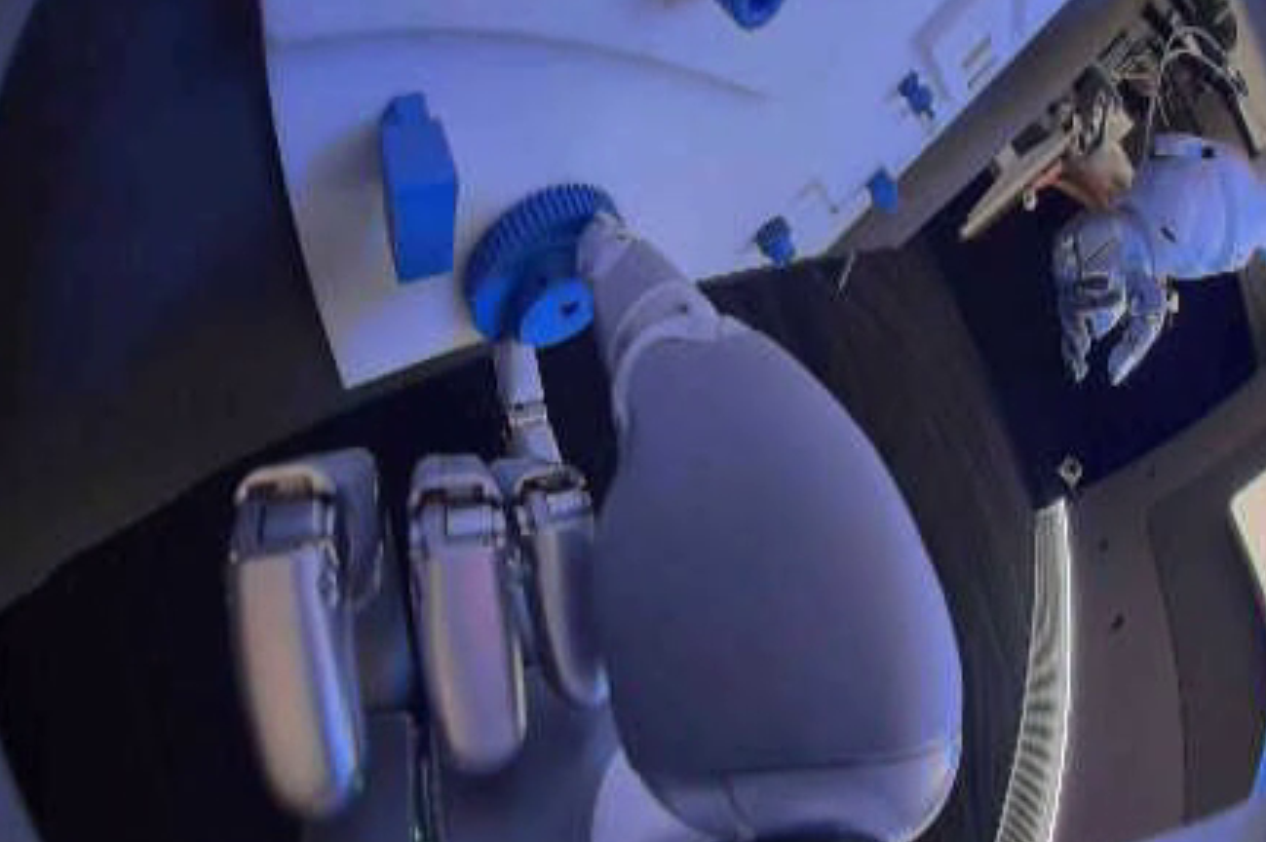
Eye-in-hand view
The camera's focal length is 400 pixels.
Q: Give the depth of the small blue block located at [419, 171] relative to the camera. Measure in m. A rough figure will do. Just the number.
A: 0.06
